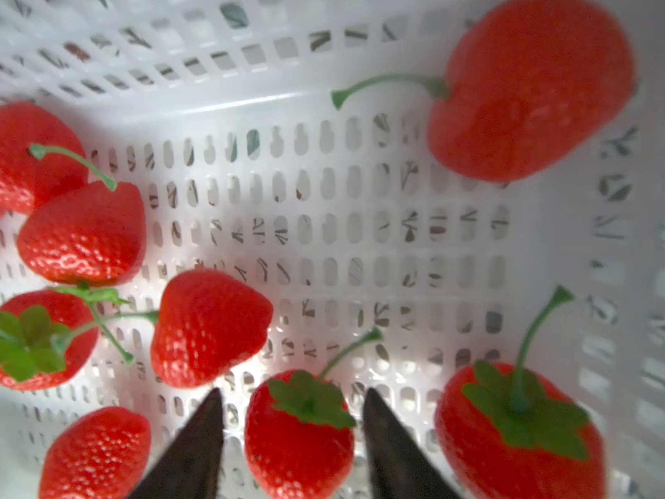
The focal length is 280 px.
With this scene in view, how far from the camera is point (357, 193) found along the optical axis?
4.05 inches

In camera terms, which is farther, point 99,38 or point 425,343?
point 425,343

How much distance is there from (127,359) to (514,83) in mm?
176

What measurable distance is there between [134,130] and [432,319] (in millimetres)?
140

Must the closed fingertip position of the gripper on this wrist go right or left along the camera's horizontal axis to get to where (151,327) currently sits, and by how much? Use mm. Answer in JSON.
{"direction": "left", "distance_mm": 75}

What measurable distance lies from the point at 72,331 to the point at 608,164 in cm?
19.4

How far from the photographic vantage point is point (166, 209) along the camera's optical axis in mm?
114

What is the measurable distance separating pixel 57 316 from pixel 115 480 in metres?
0.068

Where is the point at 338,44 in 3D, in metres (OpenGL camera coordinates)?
(0.001, 0.061, -0.089)

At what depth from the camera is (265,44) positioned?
0.272 feet

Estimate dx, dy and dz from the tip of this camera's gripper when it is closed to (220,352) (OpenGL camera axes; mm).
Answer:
(-26, 17, 4)

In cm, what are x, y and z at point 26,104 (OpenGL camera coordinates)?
(-11.6, 5.2, -9.1)

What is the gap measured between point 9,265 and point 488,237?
22.8cm

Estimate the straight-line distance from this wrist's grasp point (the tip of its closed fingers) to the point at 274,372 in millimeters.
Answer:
30

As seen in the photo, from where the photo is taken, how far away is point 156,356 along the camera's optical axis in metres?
0.089

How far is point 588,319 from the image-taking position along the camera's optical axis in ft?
0.335

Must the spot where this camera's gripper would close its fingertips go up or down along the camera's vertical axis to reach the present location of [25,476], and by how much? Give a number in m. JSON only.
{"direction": "down", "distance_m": 0.091}

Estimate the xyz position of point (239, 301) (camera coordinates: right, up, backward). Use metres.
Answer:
(-0.034, -0.017, -0.097)

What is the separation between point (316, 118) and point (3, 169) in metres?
0.113

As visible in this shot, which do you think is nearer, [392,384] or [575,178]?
[575,178]

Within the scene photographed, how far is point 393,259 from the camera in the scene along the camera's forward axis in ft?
0.348

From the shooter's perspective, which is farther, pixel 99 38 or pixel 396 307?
pixel 396 307

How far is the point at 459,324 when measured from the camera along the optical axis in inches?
4.25

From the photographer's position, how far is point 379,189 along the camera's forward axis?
0.334ft

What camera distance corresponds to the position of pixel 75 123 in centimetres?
10.5
